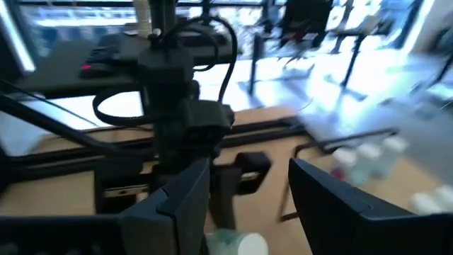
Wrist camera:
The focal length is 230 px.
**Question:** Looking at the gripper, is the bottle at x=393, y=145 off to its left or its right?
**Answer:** The lateral correction needed for the bottle at x=393, y=145 is to the right.

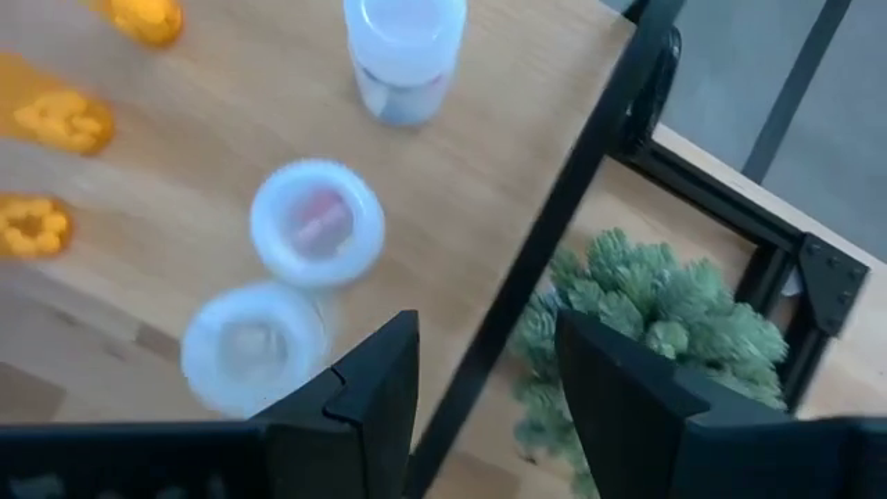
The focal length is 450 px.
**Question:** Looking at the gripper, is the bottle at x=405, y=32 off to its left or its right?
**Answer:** The lateral correction needed for the bottle at x=405, y=32 is to the left.

